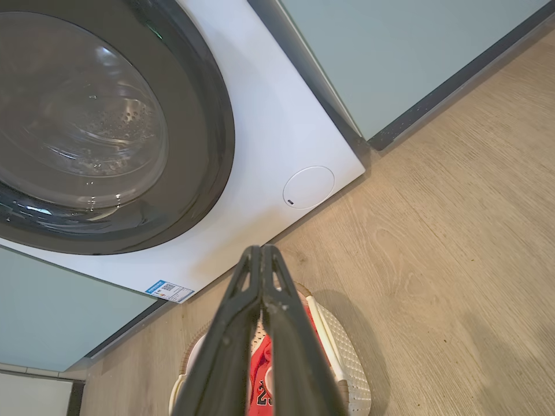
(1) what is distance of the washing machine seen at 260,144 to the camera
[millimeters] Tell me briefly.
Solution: Roughly 497 mm.
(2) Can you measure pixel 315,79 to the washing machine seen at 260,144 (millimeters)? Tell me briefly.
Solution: Close to 137 mm.
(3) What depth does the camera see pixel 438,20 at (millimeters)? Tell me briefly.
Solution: Somewhere near 456 mm.
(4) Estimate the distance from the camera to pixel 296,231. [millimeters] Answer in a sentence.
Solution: Its depth is about 681 mm.
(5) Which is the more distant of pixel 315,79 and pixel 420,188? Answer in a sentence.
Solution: I'd go with pixel 420,188.
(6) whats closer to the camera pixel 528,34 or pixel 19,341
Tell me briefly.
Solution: Pixel 528,34, by the look of it.
